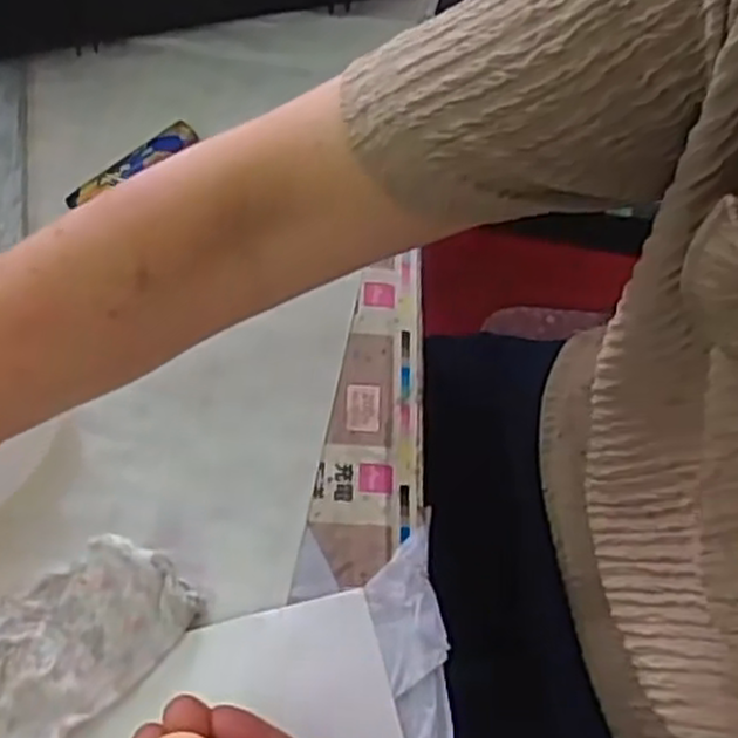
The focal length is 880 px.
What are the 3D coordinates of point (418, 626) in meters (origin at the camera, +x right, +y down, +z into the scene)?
(0.021, 0.113, 0.405)

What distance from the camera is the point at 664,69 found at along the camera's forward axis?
0.821 feet

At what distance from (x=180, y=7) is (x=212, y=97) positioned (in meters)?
0.053

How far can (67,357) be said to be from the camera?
0.306 meters

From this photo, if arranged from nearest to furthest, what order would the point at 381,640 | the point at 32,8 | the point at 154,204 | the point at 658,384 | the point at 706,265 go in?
the point at 706,265 < the point at 154,204 < the point at 658,384 < the point at 381,640 < the point at 32,8

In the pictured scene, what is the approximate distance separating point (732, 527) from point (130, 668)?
0.243 m

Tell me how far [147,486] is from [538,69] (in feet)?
0.862

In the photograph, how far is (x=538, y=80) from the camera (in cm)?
25.8

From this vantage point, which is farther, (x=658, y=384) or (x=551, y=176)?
(x=658, y=384)

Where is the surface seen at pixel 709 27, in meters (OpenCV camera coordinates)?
(0.089, -0.090, 0.236)

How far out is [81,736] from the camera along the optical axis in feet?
1.207

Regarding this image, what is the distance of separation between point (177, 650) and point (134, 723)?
0.033 meters

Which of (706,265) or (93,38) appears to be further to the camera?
(93,38)

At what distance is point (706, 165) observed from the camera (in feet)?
0.870

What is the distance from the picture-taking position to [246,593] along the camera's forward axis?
1.309ft

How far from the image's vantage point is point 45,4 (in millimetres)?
447

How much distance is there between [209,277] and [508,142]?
0.113m

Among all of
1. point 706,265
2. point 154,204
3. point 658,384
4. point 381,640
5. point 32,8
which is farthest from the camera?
point 32,8

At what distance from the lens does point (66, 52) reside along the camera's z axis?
0.493 metres

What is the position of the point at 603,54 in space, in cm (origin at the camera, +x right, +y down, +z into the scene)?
(6.5, -8.8, 25.0)

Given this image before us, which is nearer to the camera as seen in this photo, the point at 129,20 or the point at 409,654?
the point at 409,654

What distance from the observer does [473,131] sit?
268mm

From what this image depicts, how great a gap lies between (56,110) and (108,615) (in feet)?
0.953
